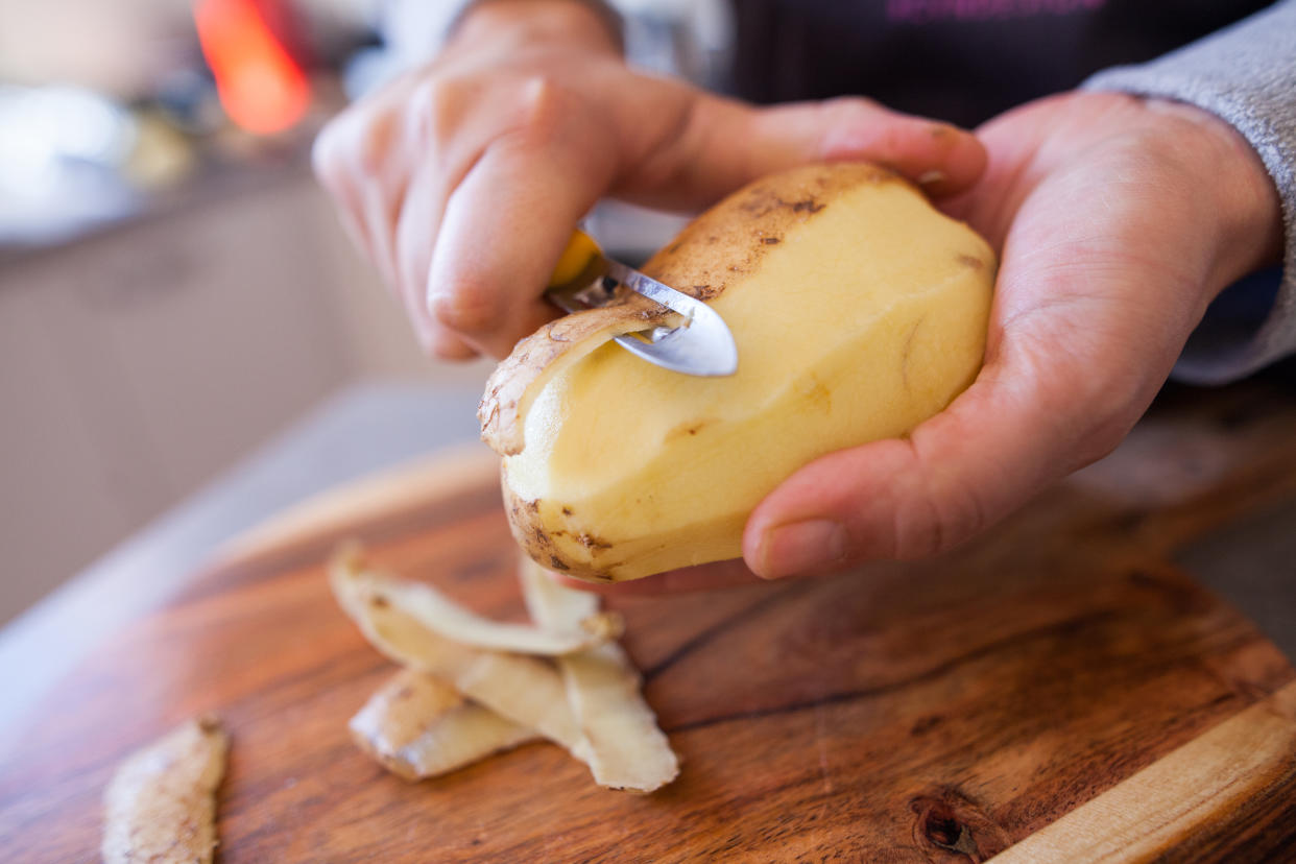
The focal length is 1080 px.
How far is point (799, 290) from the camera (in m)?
0.239
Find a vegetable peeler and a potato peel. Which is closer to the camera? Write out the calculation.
Vegetable peeler: pixel (653, 343), depth: about 22.5 cm
Potato peel: pixel (486, 628), depth: about 30.3 cm
Compare the depths: 22.5 < 30.3
Closer: vegetable peeler
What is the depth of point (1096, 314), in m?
0.220
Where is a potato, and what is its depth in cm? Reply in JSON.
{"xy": [792, 397], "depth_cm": 22.8}
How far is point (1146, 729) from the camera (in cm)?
25.3
